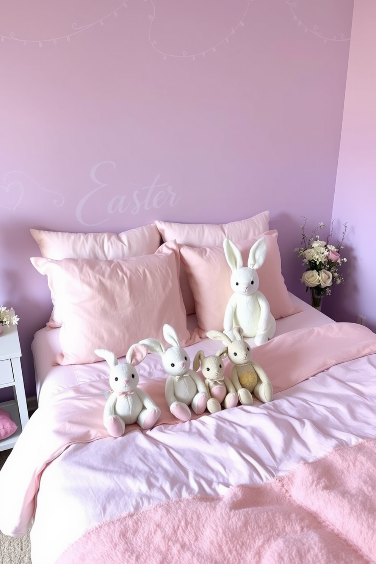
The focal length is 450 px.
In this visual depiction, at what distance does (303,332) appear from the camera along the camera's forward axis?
74.3 inches

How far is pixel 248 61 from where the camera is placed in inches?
84.7

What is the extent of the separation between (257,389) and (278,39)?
1.68 m

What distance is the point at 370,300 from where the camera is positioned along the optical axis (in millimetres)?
2498

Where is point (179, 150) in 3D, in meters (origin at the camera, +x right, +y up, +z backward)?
(-0.04, 0.63, -2.14)

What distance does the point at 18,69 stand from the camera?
69.9 inches

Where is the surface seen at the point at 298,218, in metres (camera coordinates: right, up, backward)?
(0.62, 0.36, -2.54)

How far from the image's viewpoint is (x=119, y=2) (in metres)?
1.85

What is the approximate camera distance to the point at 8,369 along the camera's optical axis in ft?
5.63

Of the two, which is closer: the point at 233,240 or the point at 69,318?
the point at 69,318

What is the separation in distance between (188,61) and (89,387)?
4.88ft

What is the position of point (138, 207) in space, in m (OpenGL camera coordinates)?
(-0.23, 0.35, -2.13)

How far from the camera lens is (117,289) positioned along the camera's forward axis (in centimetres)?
179

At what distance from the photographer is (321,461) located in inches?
49.4

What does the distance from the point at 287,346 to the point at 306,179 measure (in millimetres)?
1095

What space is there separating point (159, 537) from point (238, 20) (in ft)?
6.87

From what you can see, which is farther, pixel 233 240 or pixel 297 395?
pixel 233 240

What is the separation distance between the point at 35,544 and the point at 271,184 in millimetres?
1919

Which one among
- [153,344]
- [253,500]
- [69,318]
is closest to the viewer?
[253,500]

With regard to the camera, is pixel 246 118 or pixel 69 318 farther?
pixel 246 118

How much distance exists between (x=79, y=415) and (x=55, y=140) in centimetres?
115

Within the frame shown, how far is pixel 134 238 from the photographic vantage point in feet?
6.75

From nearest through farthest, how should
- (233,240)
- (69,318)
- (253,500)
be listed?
(253,500) < (69,318) < (233,240)
